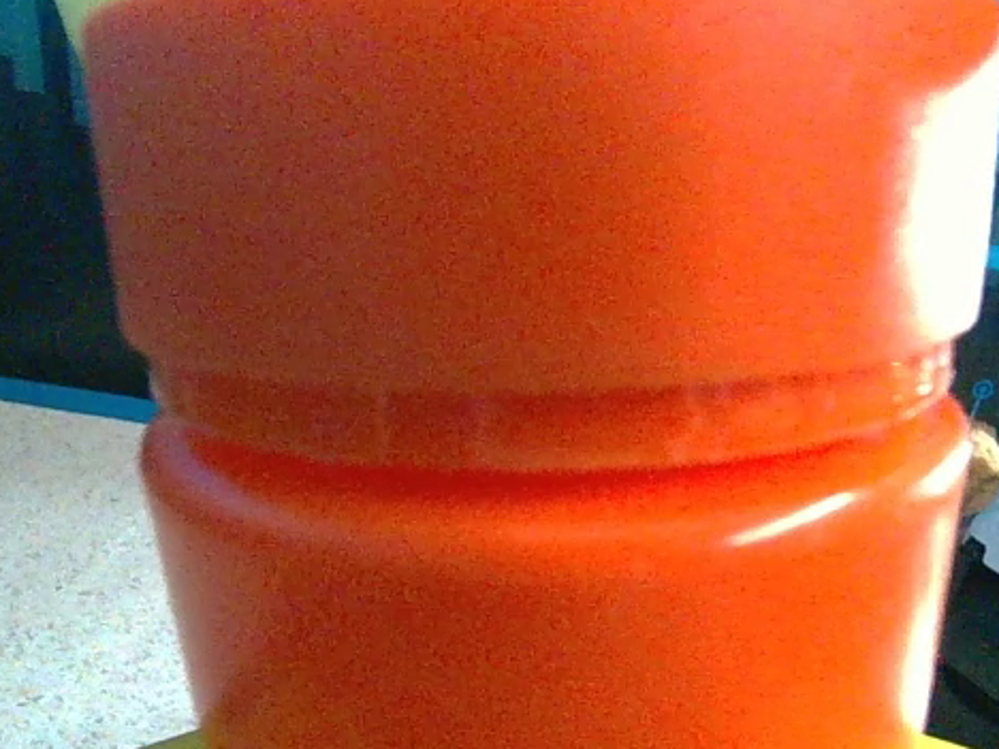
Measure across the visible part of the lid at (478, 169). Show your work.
Actual span ≈ 5.5 cm
Opposite edges: (101, 169), (993, 169)
Span in the image = 993 - 101 = 892 px
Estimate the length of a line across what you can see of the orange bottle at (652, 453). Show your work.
Actual span ≈ 5.3 cm
Opposite edges: (146, 453), (963, 453)
Span in the image = 963 - 146 = 817 px
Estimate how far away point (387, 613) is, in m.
0.05
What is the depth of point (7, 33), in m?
0.60
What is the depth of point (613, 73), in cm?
4.0
